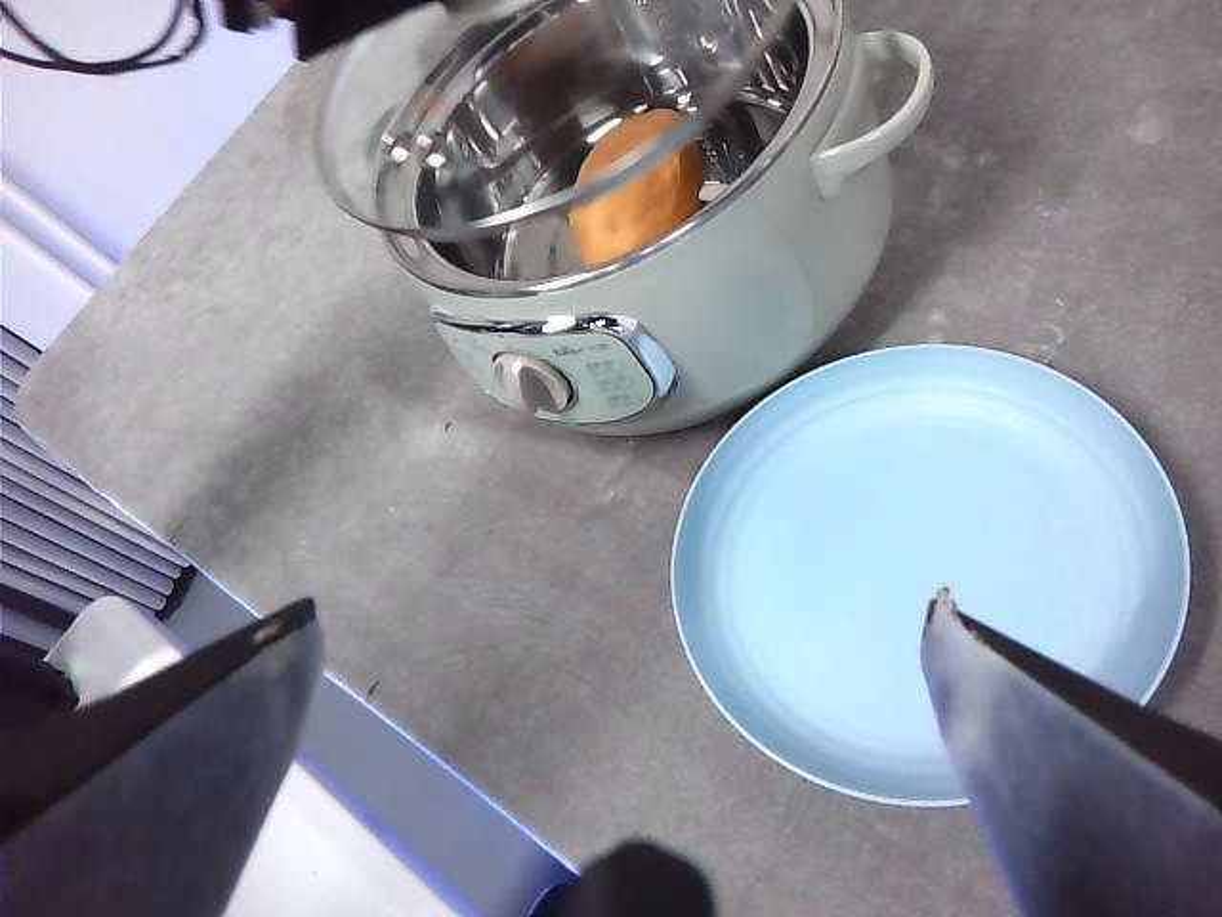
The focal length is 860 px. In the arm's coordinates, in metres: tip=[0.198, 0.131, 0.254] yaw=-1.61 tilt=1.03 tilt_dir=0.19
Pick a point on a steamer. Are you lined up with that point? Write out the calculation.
Steamer: pixel (764, 249)
Going straight down, the gripper lands at: (851, 885)
Gap right in the picture: about 0.013 m (measured parallel to the ground, though from here the point appears left of the landing spot)
Gap up in the picture: about 0.218 m
Picture right, in the arm's axes = (cos(yaw), sin(yaw)) = (cos(-1.61), sin(-1.61)) = (-0.039, -0.999)
Picture up, in the arm's axes = (-sin(yaw), cos(yaw)) = (0.999, -0.039)
Move = gap right * picture right + gap up * picture up = 0.013 * (-0.039, -0.999) + 0.218 * (0.999, -0.039) = (0.217, -0.021) m
Goal = tip + move = (0.198, 0.131) + (0.217, -0.021) = (0.415, 0.110) m
Length of the move = sqrt(0.217^2 + (-0.021)^2) = 0.218 m
Lined up (within 0.02 m)? 0.218 >= 0.02, so no
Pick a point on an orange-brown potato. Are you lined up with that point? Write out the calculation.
Orange-brown potato: pixel (638, 188)
Going straight down, the gripper lands at: (851, 885)
Gap right in the picture: about -0.042 m
Gap up in the picture: about 0.285 m
Picture right, in the arm's axes = (cos(yaw), sin(yaw)) = (cos(-1.61), sin(-1.61)) = (-0.039, -0.999)
Picture up, in the arm's axes = (-sin(yaw), cos(yaw)) = (0.999, -0.039)
Move = gap right * picture right + gap up * picture up = -0.042 * (-0.039, -0.999) + 0.285 * (0.999, -0.039) = (0.286, 0.031) m
Goal = tip + move = (0.198, 0.131) + (0.286, 0.031) = (0.484, 0.162) m
Length of the move = sqrt(0.286^2 + 0.031^2) = 0.288 m
Lined up (within 0.02 m)? 0.288 >= 0.02, so no
